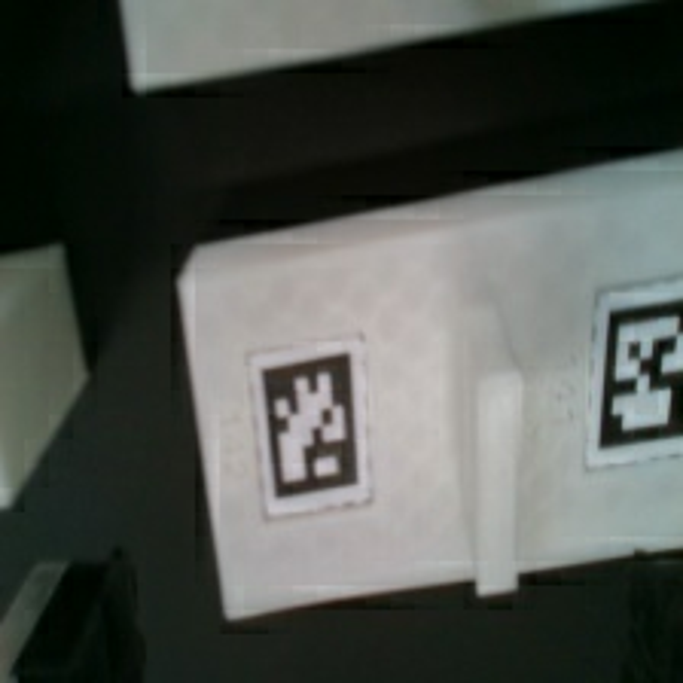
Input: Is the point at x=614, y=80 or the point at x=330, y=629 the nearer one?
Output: the point at x=614, y=80
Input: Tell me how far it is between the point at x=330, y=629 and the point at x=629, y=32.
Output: 11.8 centimetres
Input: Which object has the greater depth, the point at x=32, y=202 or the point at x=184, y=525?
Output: the point at x=184, y=525
